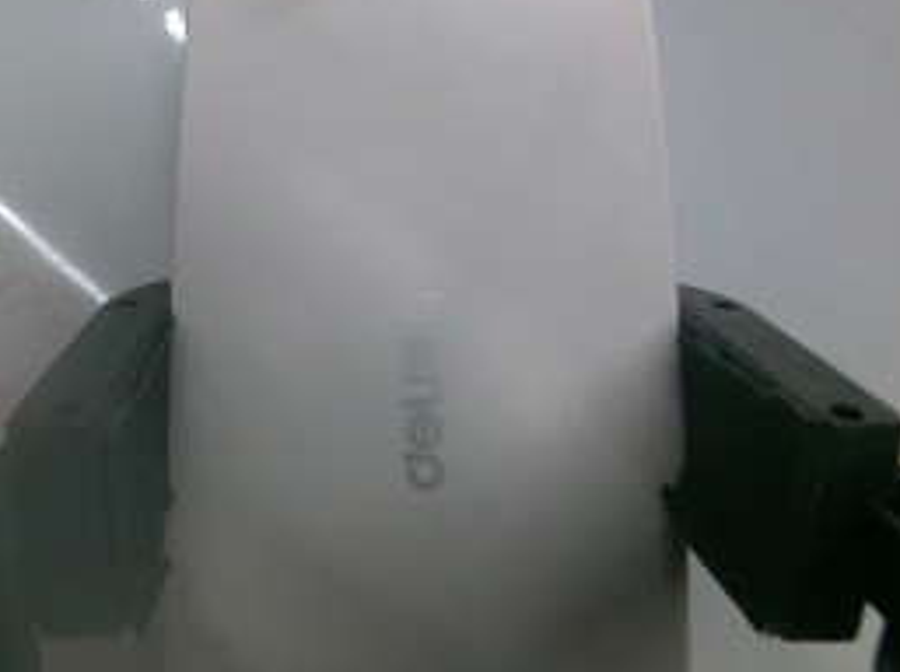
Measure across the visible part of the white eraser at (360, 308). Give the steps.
Physical size ≈ 5.9 cm
Opposite edges: (176, 308), (674, 308)
Apparent size = 674 − 176 = 498 px
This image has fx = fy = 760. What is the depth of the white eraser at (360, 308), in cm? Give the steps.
Distance from the camera = focal length × physical size ÷ apparent size = 760 × 5.9 ÷ 498 = 9.0 cm
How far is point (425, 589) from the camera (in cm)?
8.4
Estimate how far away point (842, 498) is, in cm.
6.7
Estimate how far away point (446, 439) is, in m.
0.086
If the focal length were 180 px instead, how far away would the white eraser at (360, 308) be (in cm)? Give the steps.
Distance from the camera = focal length × physical size ÷ apparent size = 180 × 5.9 ÷ 498 = 2.1 cm
